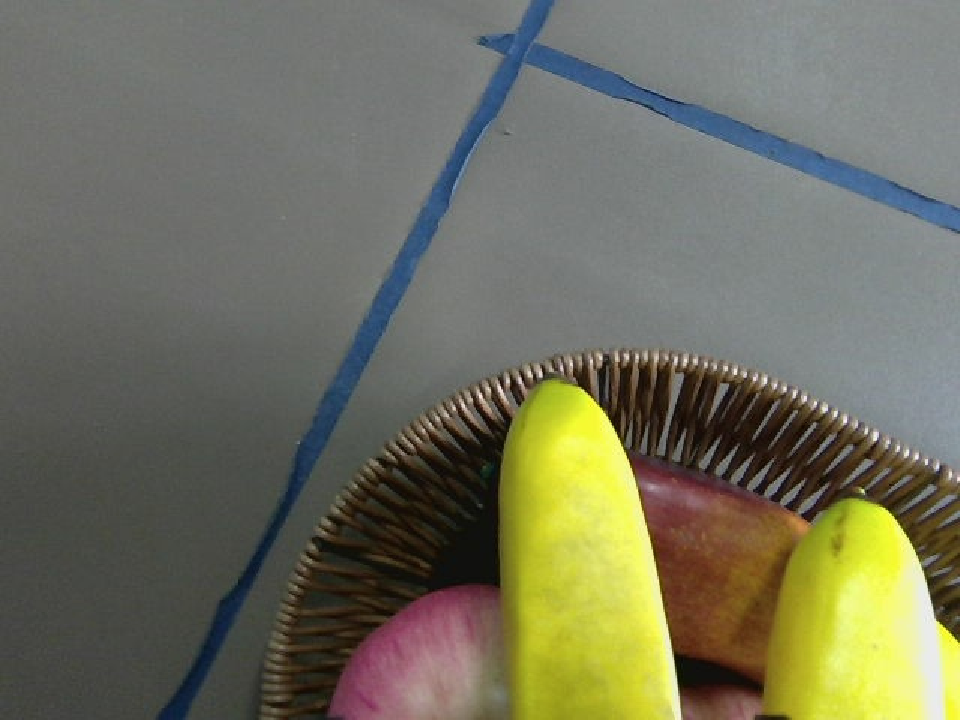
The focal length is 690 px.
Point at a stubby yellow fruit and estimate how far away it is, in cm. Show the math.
Pixel: (585, 623)
Edges: (501, 562), (650, 544)
Size in pixels = √((650 - 501)² + (562 - 544)²) = 150 px
Real size ≈ 3.7 cm
Distance = focal length · real size / size in pixels = 690 · 3.7 / 150 = 17.0 cm
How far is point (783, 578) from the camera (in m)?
0.194
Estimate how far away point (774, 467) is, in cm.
23.1
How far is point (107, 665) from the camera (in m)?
0.270
